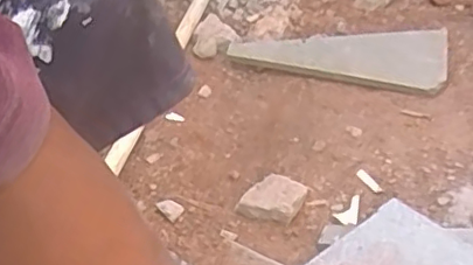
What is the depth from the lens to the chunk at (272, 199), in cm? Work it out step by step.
Opposite edges: (245, 191), (299, 211)
Actual size parallel to the image plane ≈ 6.5 cm
Size in pixels = √((299 − 245)² + (211 − 191)²) = 58 px
Focal length ≈ 670 px
Distance = focal length × actual size / size in pixels = 670 × 6.5 / 58 = 75.1 cm
